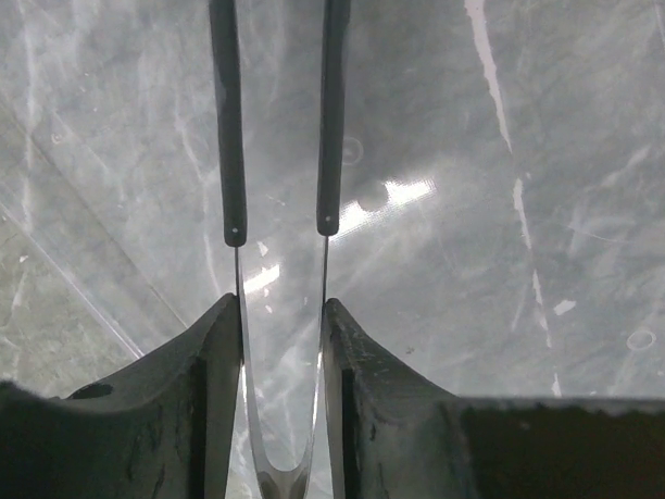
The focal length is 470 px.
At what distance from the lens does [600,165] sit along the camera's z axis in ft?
0.567

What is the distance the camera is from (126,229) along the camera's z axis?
0.190 m

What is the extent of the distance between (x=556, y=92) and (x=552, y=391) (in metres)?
0.138

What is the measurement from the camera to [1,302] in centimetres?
21.1

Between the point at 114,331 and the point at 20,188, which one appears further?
the point at 114,331

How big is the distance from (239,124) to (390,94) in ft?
0.174

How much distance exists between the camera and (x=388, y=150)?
172mm

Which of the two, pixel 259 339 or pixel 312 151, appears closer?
pixel 312 151

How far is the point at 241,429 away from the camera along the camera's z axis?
0.807 ft

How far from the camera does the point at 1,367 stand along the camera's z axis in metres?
0.232

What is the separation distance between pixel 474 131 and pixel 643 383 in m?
0.147

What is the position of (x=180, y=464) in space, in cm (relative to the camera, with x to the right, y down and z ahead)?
(-2.4, 3.4, 7.2)

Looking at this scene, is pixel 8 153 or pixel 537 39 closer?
pixel 537 39

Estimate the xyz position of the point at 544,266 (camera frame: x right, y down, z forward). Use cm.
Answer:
(8.5, 0.7, 19.4)

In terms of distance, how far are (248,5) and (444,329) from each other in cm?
15.0

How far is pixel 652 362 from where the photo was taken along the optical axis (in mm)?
215

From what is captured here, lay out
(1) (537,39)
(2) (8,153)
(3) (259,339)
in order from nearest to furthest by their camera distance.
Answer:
(1) (537,39) < (2) (8,153) < (3) (259,339)

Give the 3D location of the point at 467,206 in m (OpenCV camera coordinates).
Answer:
(0.051, -0.017, 0.182)

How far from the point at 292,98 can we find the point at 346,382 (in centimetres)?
11.2

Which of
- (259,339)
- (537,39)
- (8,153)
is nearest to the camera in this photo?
(537,39)

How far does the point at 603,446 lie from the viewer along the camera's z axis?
33 mm

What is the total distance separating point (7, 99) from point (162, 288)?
9.5 cm

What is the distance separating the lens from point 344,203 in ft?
0.600
